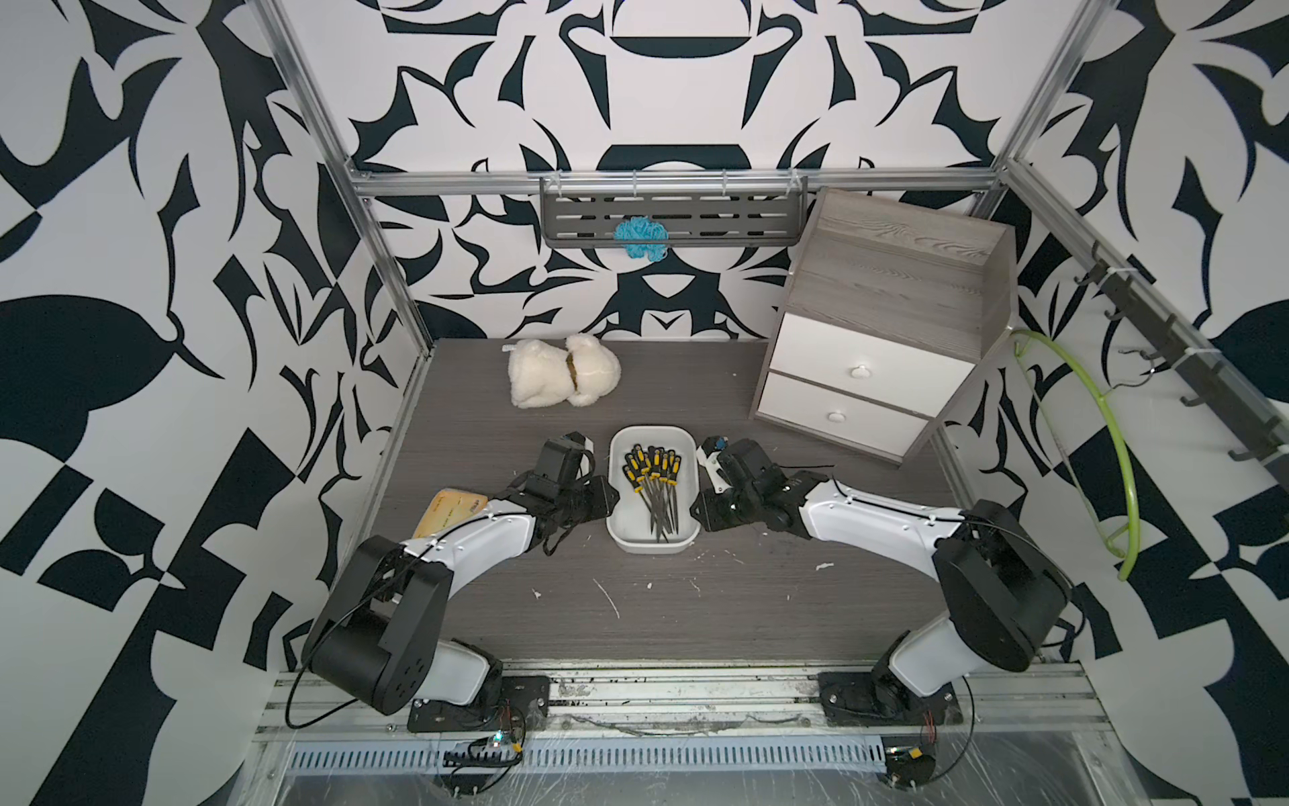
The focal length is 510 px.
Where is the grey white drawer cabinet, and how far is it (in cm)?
(887, 307), 84.4 cm
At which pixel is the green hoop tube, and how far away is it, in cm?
(1023, 333), 87.3 cm
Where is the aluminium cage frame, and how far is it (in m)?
(526, 719), 0.730 m
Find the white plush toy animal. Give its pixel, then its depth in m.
(541, 374), 1.010 m
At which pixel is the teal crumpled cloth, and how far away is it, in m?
(635, 228), 0.923 m
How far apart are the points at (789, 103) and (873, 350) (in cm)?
44.1
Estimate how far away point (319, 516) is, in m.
0.890
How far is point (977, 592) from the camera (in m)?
0.447
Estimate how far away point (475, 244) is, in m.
1.057
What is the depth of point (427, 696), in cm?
53.6
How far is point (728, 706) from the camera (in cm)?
75.9
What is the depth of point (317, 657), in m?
0.433
